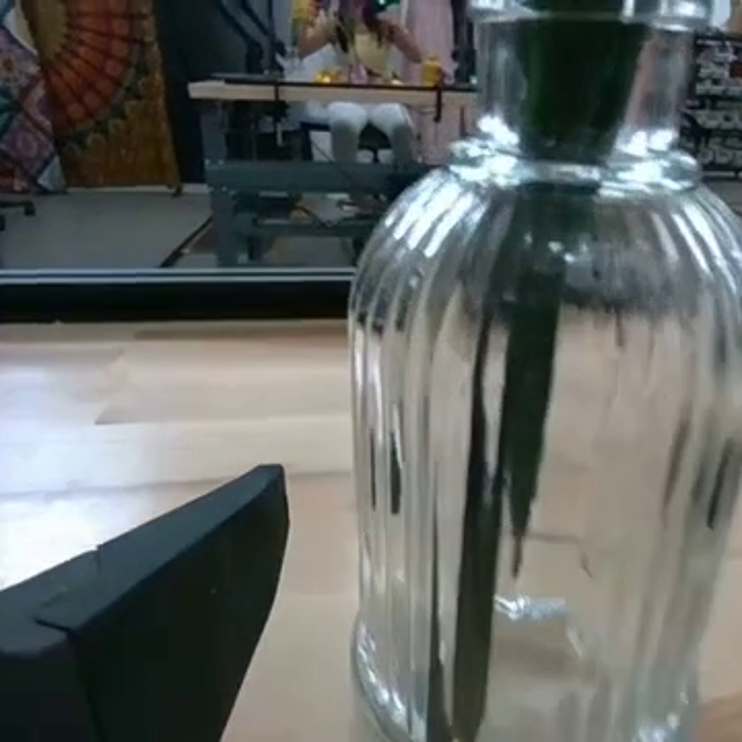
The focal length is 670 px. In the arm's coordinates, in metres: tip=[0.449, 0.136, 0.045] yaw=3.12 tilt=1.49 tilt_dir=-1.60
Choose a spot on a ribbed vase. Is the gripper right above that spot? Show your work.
Ribbed vase: pixel (559, 392)
Going straight down, the gripper lands at: (533, 494)
Gap right in the picture ≈ -0.002 m
Gap up in the picture ≈ -0.018 m (as if seen from straight overhead; perspective puts the point's pixel above the landing spot)
Picture right, in the arm's axes = (cos(yaw), sin(yaw)) = (cos(3.12), sin(3.12)) = (-1.000, 0.022)
Picture up, in the arm's axes = (-sin(yaw), cos(yaw)) = (-0.022, -1.000)
Move = gap right × picture right + gap up × picture up = -0.002 × (-1.000, 0.022) + (-0.018) × (-0.022, -1.000) = (0.002, 0.018) m
New position = tip + move = (0.449, 0.136) + (0.002, 0.018) = (0.451, 0.154) m
Distance to move = √(0.002² + 0.018²) = 0.018 m
Lined up (within 0.02 m)? 0.018 < 0.02, so yes
